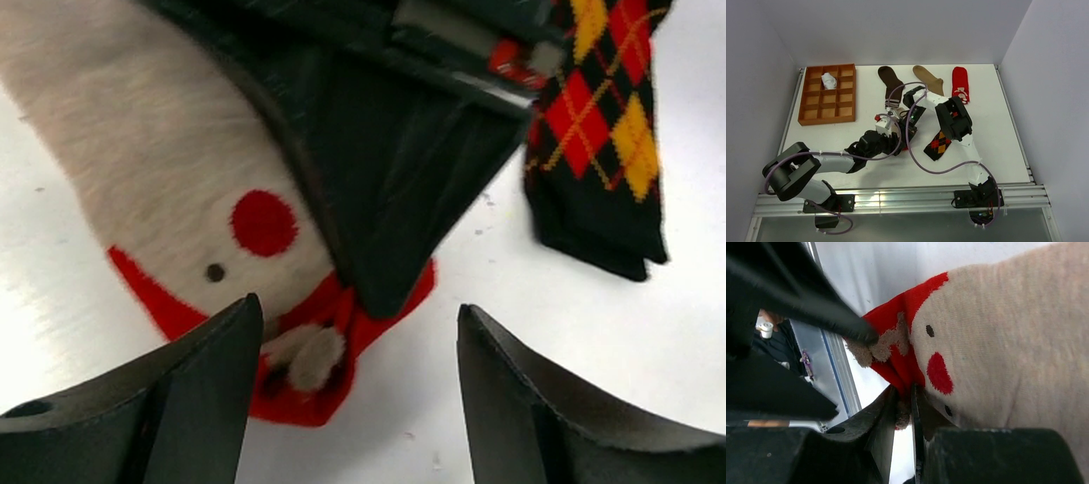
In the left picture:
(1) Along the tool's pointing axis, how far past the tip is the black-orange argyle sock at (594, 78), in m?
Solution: Approximately 0.156 m.
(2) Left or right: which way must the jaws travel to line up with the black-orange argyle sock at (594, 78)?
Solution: Right.
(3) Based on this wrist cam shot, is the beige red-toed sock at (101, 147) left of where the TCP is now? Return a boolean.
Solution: True
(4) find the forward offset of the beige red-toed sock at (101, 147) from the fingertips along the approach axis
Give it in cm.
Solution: Approximately 4.9 cm.
